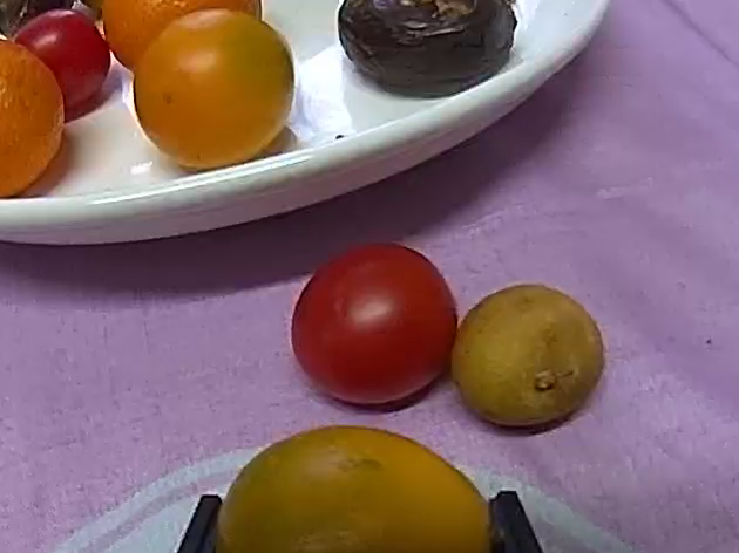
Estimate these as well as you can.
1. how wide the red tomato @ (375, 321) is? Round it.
~0.03 meters.
